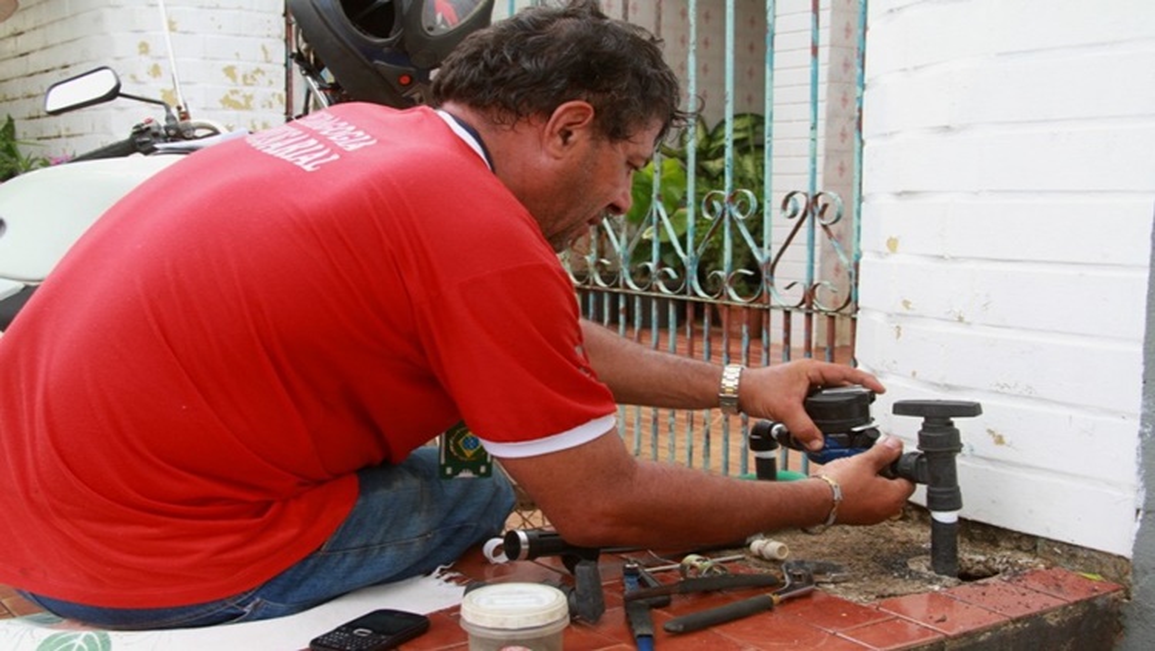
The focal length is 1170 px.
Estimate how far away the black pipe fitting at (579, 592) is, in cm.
233.8
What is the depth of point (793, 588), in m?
2.296
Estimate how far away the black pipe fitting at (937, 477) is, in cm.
245.5
